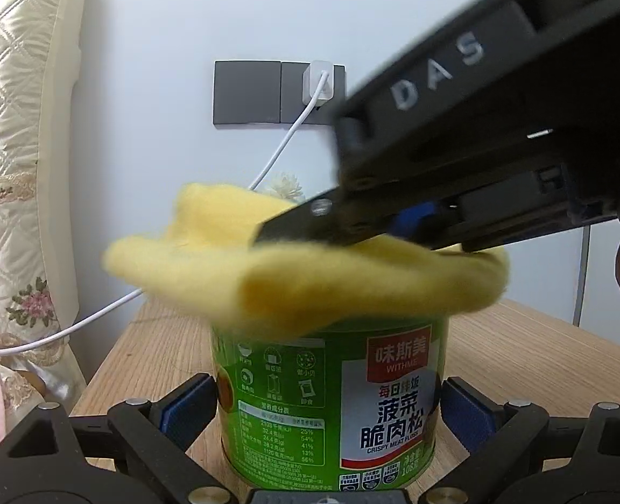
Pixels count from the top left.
[request] Estimate the distance between the camera and point <406, 128>.
[reply] around 6.6 cm
[request] How far is point <298, 462> from where the picture was taken?
[reply] around 11.0 cm
[request] What depth would a depth sensor at the camera report for the grey wall socket at pixel <278, 93>?
[reply] around 45.1 cm
[request] How far away does the wooden bedside table at pixel <547, 355> sit from the point where this was shot?
[reply] around 22.5 cm
[request] Please compare point <484, 352> and point <318, 243> and say which is nearer to the camera.
[reply] point <318, 243>
[request] So how far away from us is the green can at pixel <332, 408> in this picture?
[reply] around 10.6 cm
[request] Which of the two, point <363, 337> or point <437, 147>, is further from the camera?
[reply] point <363, 337>
